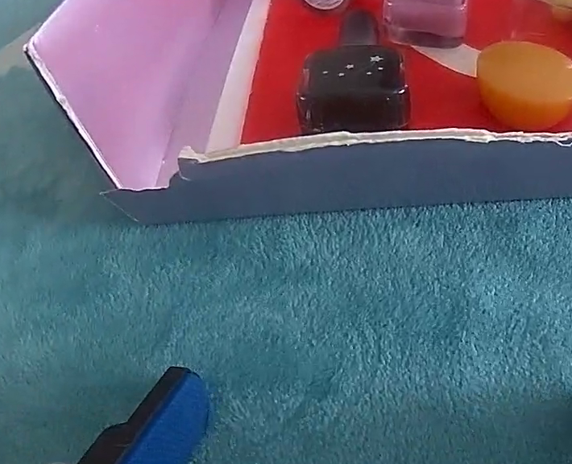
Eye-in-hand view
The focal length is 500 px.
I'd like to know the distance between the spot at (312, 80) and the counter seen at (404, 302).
Around 2.8 inches
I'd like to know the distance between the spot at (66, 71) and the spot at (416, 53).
Around 5.3 inches
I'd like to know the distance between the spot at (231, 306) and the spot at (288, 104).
Around 3.2 inches
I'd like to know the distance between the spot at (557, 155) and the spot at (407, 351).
Around 2.4 inches
